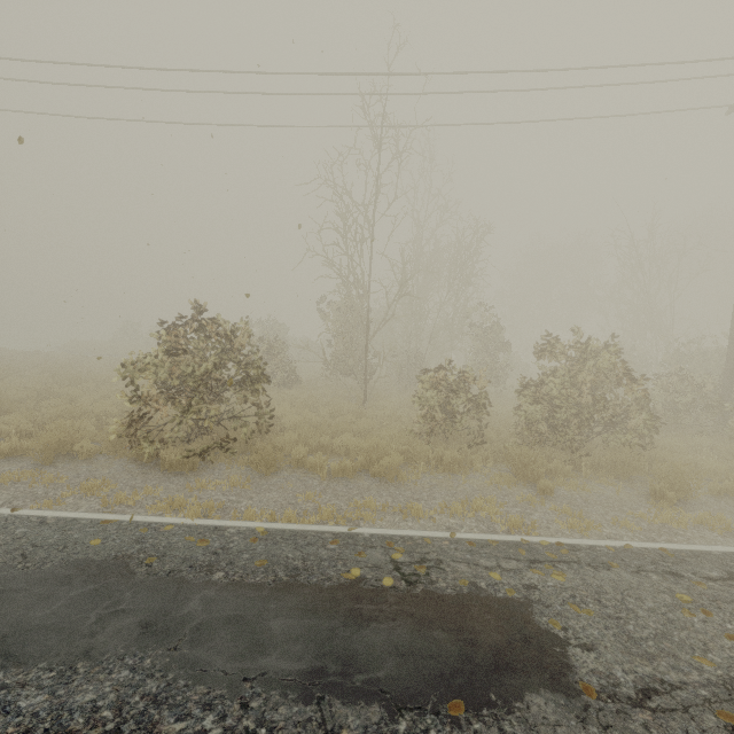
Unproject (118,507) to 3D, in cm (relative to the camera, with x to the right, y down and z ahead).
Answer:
(-386, 218, 570)

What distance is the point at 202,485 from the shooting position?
6566 millimetres

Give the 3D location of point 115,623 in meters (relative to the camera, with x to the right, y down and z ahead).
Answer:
(-2.24, 2.28, 3.27)

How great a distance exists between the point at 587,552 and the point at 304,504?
4240mm

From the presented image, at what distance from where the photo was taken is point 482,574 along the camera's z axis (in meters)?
4.33

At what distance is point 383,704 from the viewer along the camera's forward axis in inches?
106

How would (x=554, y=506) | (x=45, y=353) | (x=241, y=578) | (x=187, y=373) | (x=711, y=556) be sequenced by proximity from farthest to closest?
(x=45, y=353), (x=187, y=373), (x=554, y=506), (x=711, y=556), (x=241, y=578)

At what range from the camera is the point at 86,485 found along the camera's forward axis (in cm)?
617

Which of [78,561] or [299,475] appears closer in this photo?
[78,561]

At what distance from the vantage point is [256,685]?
2.77 meters

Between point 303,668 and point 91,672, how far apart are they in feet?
5.24

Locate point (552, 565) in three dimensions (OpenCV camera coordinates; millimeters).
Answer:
(2318, 2491, 4594)

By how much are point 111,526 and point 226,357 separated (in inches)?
165

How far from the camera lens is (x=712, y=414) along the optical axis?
12.1 metres

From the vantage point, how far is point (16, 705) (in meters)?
2.52

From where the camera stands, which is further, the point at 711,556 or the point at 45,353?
the point at 45,353

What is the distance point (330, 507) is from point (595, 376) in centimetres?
754

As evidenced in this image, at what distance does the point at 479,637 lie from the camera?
337cm

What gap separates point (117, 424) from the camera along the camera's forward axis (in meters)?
8.15

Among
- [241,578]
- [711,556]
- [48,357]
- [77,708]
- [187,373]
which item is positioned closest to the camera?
[77,708]

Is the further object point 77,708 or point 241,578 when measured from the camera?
point 241,578
